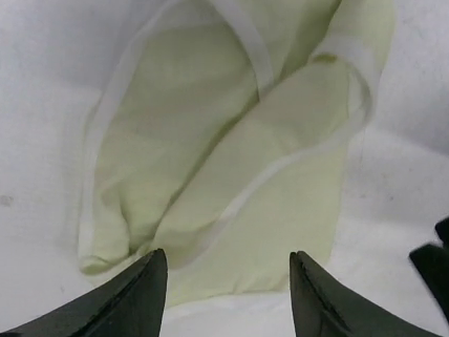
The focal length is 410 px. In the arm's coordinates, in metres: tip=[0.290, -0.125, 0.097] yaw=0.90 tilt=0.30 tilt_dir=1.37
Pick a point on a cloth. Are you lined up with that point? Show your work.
Cloth: pixel (239, 95)
Where the gripper would land: (192, 135)
Offset right in the image ~ 0.024 m
Offset up in the image ~ 0.019 m
Image right, in the arm's axes = (cos(yaw), sin(yaw)) = (cos(0.90), sin(0.90)) = (0.622, 0.783)
Image up, in the arm's axes = (-sin(yaw), cos(yaw)) = (-0.783, 0.622)
Move = offset right * image right + offset up * image up = 0.024 * (0.622, 0.783) + 0.019 * (-0.783, 0.622) = (0.000, 0.031) m
Goal = tip + move = (0.290, -0.125) + (0.000, 0.031) = (0.290, -0.094) m
Distance to move = sqrt(0.000**2 + 0.031**2) = 0.031 m
Lined up (within 0.02 m)? 0.031 >= 0.02, so no
